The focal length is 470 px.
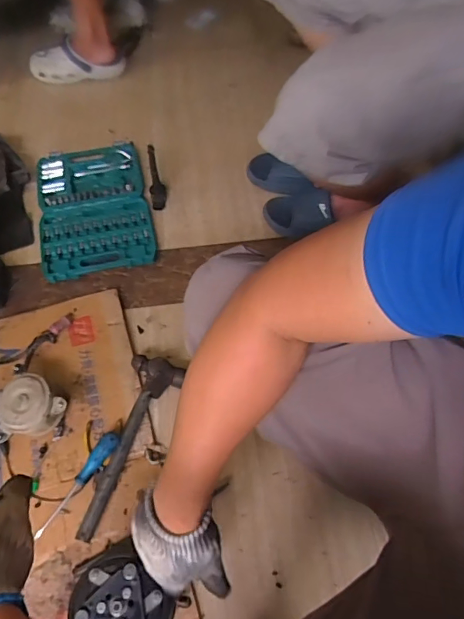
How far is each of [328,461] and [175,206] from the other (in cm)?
82.9

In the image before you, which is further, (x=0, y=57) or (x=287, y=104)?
(x=0, y=57)

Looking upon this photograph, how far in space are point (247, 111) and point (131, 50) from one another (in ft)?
1.889

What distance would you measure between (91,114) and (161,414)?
96.5 cm

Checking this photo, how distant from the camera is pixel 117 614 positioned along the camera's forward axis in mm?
547

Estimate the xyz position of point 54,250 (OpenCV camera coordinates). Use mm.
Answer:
(-410, -136, 1082)

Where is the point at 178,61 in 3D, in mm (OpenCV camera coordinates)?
(-187, -864, 1633)

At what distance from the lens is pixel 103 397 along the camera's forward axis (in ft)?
2.942

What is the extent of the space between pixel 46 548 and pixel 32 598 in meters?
0.070

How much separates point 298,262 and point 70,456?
64.0cm

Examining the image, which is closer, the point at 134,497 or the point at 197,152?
the point at 134,497

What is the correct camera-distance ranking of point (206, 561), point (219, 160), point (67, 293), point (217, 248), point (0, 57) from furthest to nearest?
point (0, 57)
point (219, 160)
point (217, 248)
point (67, 293)
point (206, 561)

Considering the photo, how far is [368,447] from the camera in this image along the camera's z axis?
504 millimetres

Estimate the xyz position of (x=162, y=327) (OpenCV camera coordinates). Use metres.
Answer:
(-0.146, 0.038, 0.995)

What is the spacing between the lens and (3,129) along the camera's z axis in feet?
4.488

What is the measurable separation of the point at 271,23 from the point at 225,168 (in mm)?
726

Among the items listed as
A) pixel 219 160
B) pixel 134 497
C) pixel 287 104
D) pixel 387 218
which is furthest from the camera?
pixel 219 160

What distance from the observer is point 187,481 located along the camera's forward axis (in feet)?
1.519

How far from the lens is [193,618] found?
2.345 feet

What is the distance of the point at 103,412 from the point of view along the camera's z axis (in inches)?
34.78

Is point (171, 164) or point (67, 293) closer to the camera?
point (67, 293)

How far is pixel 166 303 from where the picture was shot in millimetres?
1029

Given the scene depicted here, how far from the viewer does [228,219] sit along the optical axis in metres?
1.182
